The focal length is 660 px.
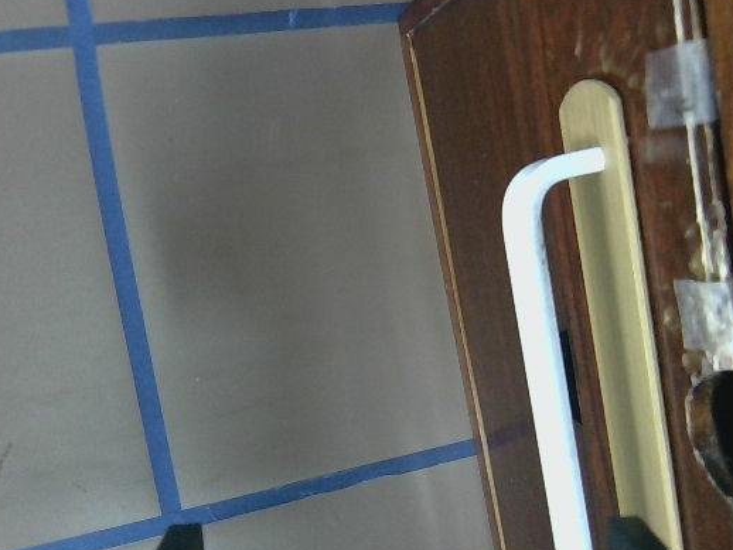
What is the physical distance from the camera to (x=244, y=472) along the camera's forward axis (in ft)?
1.099

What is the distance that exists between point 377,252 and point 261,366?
0.281 feet

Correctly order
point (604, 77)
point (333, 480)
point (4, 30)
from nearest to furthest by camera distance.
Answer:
point (604, 77)
point (4, 30)
point (333, 480)

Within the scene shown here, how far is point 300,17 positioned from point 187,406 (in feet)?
0.670

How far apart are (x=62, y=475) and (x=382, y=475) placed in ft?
0.535

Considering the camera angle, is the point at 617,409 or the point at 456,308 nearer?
the point at 617,409

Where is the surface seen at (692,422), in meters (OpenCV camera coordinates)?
(0.095, 0.043, 0.193)

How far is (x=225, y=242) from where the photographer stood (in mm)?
328

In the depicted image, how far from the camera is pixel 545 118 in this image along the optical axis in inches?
9.27

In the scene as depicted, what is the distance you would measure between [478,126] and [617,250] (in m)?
0.105

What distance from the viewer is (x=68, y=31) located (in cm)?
30.5

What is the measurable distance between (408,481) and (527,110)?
0.212 meters

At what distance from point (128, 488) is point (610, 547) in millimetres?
251

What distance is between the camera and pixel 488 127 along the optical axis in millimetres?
279

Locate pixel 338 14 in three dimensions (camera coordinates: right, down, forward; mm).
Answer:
(-14, -133, 340)

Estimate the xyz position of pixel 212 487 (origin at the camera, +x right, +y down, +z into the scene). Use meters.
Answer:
(-0.079, 0.109, 0.331)

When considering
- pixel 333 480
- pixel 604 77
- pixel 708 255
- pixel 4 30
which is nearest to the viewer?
pixel 708 255

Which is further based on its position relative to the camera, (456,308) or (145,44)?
(456,308)

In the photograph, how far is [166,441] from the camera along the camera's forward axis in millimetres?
324

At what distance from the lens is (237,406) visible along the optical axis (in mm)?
333

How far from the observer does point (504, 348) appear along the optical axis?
0.311 metres

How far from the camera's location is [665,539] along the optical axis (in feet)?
0.687

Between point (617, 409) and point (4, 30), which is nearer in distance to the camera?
point (617, 409)
